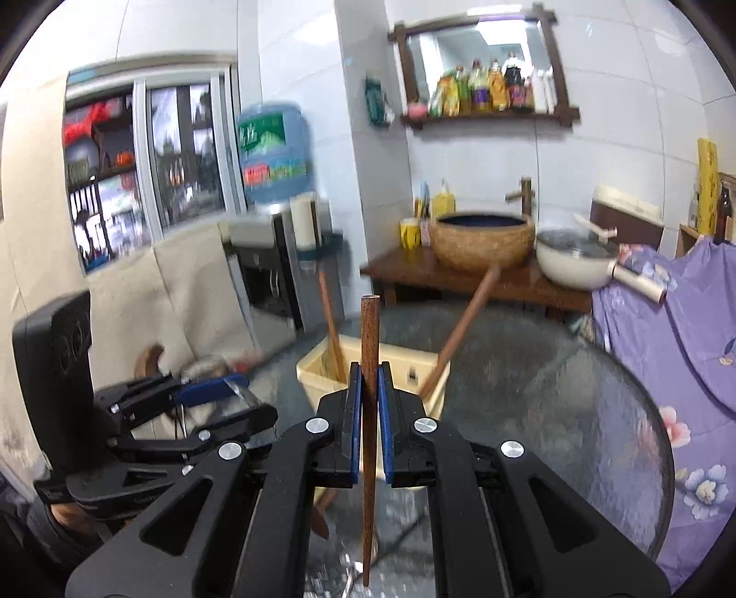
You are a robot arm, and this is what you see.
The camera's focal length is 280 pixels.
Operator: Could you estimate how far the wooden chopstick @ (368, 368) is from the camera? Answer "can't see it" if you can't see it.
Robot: 113 mm
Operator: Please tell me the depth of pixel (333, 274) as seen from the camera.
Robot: 1184 mm
